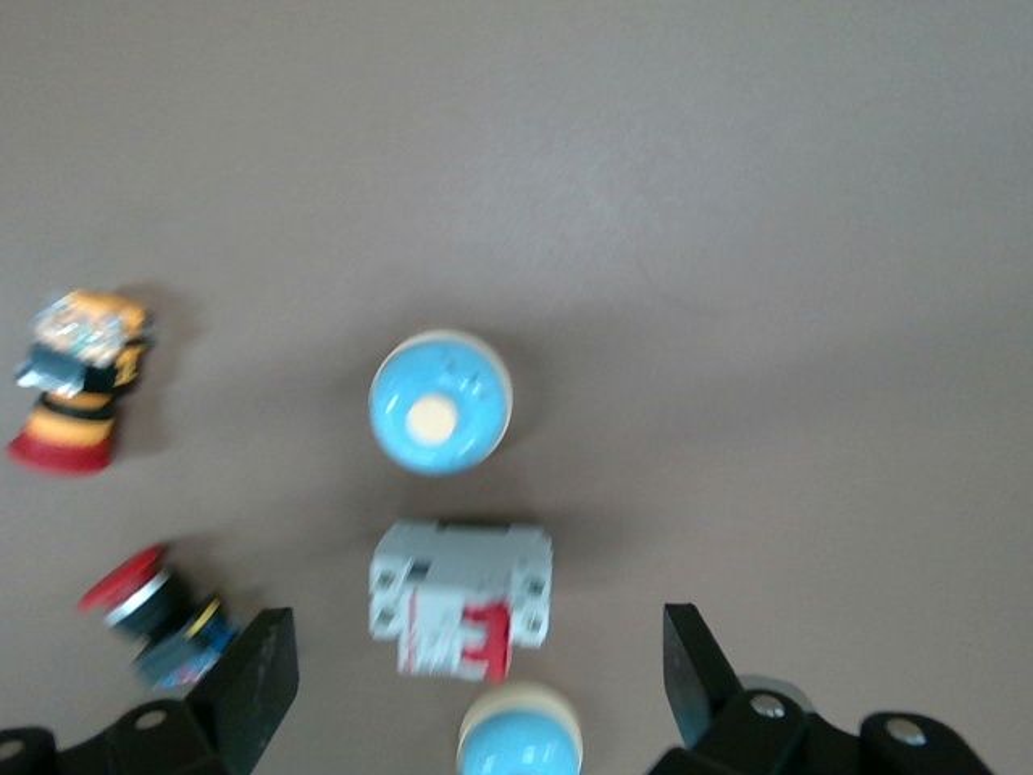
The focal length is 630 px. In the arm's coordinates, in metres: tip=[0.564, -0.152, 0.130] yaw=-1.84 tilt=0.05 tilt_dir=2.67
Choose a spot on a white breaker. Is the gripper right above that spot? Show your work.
White breaker: pixel (460, 593)
Spot straight below the gripper: (497, 466)
Error right in the image ~ -0.013 m
Error up in the image ~ -0.033 m
Image right, in the arm's axes = (cos(yaw), sin(yaw)) = (cos(-1.84), sin(-1.84)) = (-0.266, -0.964)
Image up, in the arm's axes = (-sin(yaw), cos(yaw)) = (0.964, -0.266)
Move = error right * image right + error up * image up = -0.013 * (-0.266, -0.964) + (-0.033) * (0.964, -0.266) = (-0.028, 0.021) m
Goal = tip + move = (0.564, -0.152) + (-0.028, 0.021) = (0.536, -0.131) m
Distance to move = sqrt((-0.028)**2 + 0.021**2) = 0.035 m
Lined up (within 0.02 m)? 0.035 >= 0.02, so no
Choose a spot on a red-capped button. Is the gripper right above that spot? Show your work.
Red-capped button: pixel (117, 588)
Spot straight below the gripper: (497, 466)
Error right in the image ~ -0.172 m
Error up in the image ~ -0.046 m
Image right, in the arm's axes = (cos(yaw), sin(yaw)) = (cos(-1.84), sin(-1.84)) = (-0.266, -0.964)
Image up, in the arm's axes = (-sin(yaw), cos(yaw)) = (0.964, -0.266)
Move = error right * image right + error up * image up = -0.172 * (-0.266, -0.964) + (-0.046) * (0.964, -0.266) = (0.001, 0.178) m
Goal = tip + move = (0.564, -0.152) + (0.001, 0.178) = (0.565, 0.026) m
Distance to move = sqrt(0.001**2 + 0.178**2) = 0.178 m
Lined up (within 0.02 m)? 0.178 >= 0.02, so no
